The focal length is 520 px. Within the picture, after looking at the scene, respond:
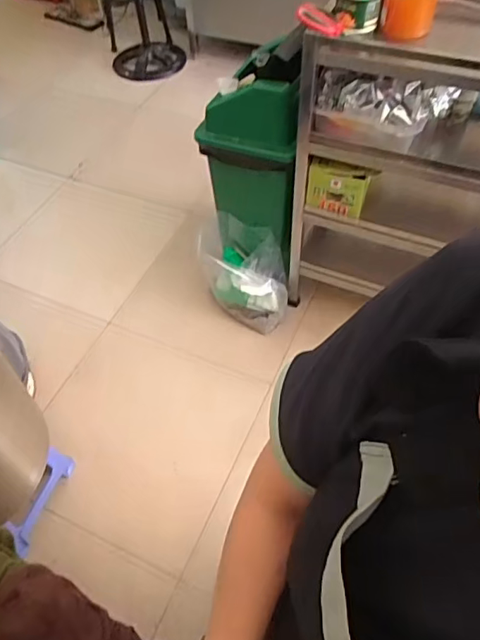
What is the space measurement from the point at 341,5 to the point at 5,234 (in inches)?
61.26

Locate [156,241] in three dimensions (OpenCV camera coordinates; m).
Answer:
(-0.347, -0.326, 2.157)

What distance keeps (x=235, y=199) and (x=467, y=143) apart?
62.7 centimetres

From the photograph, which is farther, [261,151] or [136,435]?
[136,435]

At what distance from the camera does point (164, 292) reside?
5.874 feet

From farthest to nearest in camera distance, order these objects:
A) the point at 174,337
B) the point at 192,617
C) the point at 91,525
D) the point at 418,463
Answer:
1. the point at 174,337
2. the point at 91,525
3. the point at 192,617
4. the point at 418,463

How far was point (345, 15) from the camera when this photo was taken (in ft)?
3.508

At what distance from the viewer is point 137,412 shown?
1603mm

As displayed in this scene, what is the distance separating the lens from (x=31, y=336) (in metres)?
1.978

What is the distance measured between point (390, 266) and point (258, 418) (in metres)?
0.612

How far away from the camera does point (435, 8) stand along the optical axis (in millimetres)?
1067

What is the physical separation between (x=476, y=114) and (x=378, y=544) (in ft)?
4.270

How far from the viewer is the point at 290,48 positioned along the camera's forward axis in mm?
1285

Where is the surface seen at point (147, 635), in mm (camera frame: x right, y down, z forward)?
(-215, 732, 1226)

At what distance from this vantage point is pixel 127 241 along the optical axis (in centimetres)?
215.7

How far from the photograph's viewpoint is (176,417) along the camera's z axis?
1.611 metres

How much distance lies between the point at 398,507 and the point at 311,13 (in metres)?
1.072

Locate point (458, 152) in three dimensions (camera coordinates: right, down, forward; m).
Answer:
(0.545, -0.419, 1.307)

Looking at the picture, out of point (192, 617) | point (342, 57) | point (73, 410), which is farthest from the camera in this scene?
point (73, 410)

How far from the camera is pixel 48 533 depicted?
1358mm

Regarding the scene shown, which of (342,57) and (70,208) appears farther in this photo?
(70,208)

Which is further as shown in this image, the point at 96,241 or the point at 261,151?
the point at 96,241

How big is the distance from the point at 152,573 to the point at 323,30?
1319 millimetres
